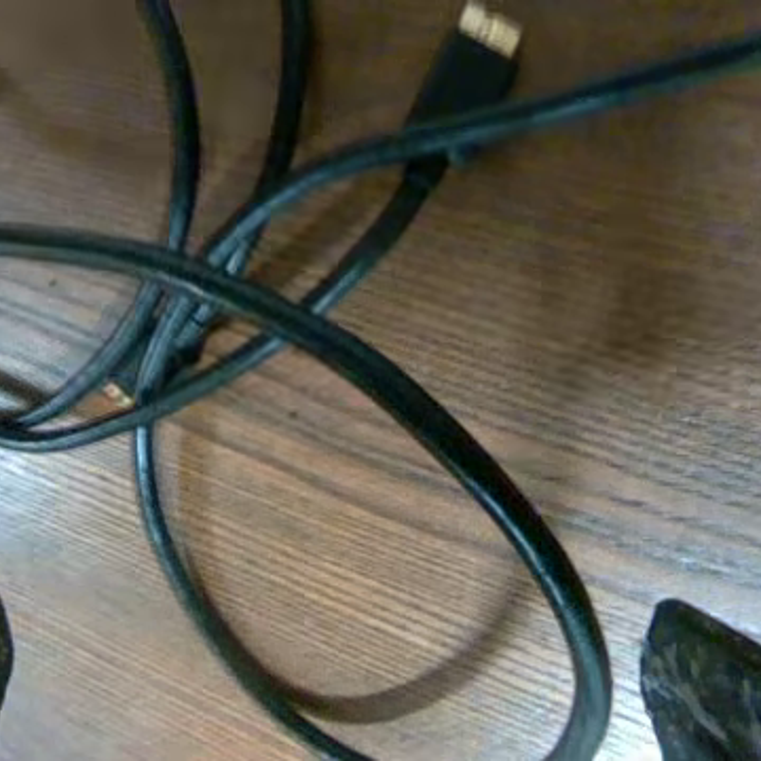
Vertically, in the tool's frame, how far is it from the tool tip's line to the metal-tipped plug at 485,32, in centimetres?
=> Up 7.7 centimetres
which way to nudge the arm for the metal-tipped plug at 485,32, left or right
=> Right
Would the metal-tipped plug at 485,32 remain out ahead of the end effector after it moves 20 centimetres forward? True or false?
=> False
